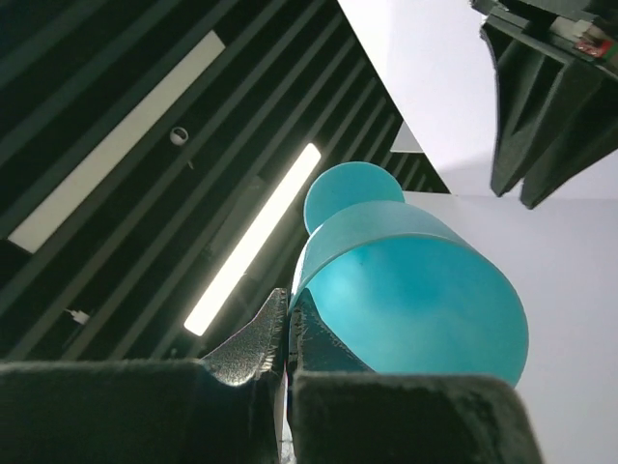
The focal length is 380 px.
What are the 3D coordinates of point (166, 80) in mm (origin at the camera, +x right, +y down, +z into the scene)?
(-633, -664, 1603)

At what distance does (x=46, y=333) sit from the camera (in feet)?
4.599

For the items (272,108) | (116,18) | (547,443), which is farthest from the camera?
(272,108)

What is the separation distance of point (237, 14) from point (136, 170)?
36.51 inches

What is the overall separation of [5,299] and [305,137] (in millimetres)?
1584

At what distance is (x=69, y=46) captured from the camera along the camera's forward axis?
53.52 inches

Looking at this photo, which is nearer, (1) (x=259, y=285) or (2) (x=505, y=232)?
(2) (x=505, y=232)

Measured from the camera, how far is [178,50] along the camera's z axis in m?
1.621

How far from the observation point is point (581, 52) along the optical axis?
18.3 centimetres

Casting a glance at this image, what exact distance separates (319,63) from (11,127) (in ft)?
5.250

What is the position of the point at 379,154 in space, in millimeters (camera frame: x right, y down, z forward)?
(477, -585, 2714)

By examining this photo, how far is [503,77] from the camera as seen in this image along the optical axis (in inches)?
9.16

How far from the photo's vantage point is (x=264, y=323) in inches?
4.19

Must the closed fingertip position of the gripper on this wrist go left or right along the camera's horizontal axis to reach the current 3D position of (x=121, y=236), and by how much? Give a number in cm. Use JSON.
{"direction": "left", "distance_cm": 77.1}

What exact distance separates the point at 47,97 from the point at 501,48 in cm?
157.4

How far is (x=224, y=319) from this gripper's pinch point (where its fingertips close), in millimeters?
1899

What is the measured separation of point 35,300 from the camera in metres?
1.366

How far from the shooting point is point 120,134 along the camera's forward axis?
1.491 meters

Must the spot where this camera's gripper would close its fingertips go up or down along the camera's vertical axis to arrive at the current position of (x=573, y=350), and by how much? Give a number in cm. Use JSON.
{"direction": "down", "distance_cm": 17.6}

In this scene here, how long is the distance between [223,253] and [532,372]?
153.0 centimetres

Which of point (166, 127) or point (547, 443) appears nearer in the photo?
point (547, 443)

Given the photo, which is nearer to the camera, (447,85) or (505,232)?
(447,85)

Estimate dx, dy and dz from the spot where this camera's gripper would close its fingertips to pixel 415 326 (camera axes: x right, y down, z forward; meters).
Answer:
(0.055, 0.017, 0.025)

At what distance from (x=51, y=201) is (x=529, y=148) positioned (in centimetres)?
156.7

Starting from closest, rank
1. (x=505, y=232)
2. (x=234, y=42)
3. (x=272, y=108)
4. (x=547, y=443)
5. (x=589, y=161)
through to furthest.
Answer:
(x=589, y=161), (x=547, y=443), (x=505, y=232), (x=234, y=42), (x=272, y=108)

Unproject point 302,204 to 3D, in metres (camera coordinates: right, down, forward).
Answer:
(-0.067, -0.185, 2.260)

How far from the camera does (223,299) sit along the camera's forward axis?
187.2 centimetres
